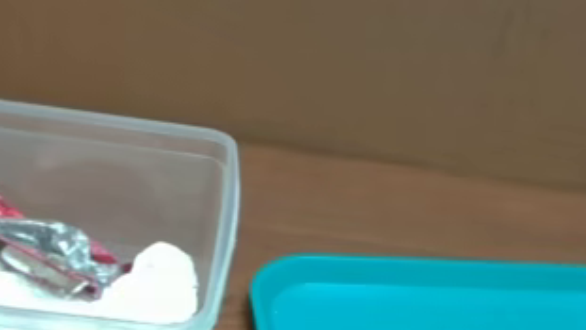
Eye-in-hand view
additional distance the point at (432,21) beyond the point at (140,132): 0.215 m.
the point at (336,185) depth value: 0.570 m.
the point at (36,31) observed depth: 0.579 m.
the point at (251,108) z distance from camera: 0.608 m.
